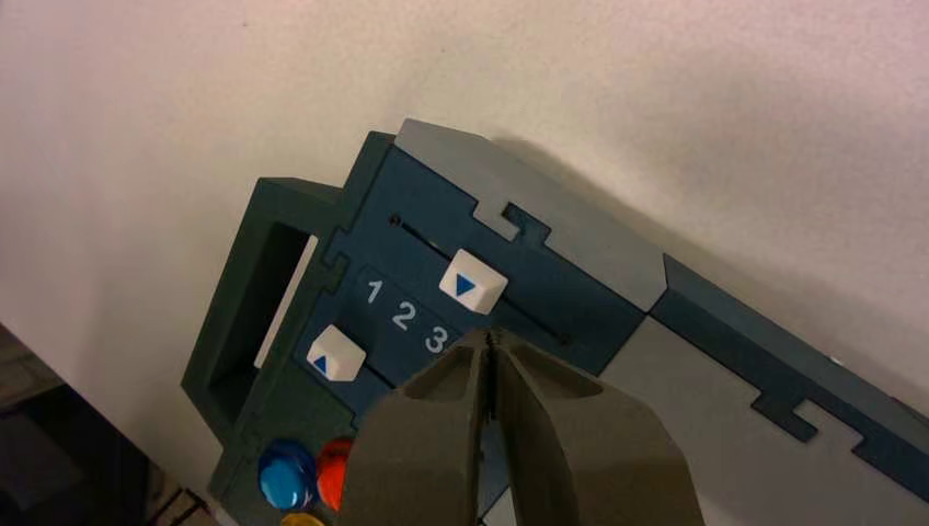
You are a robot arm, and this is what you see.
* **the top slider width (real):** 1.9 cm
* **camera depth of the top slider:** 14.1 cm
